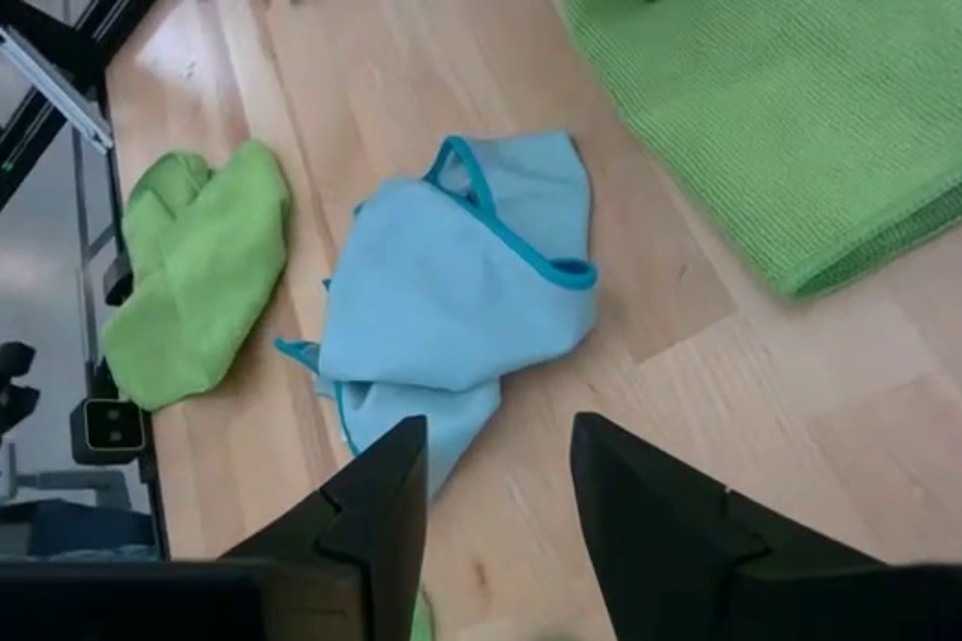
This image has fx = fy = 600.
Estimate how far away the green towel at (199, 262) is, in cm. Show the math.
True size ≈ 18.0 cm
Opposite edges: (171, 402), (218, 170)
Size in pixels = √((218 − 171)² + (402 − 170)²) = 237 px
Distance = focal length × true size ÷ size in pixels = 600 × 18.0 ÷ 237 = 45.6 cm
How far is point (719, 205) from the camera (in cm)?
23.6
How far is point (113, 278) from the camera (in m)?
0.547
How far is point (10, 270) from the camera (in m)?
2.830
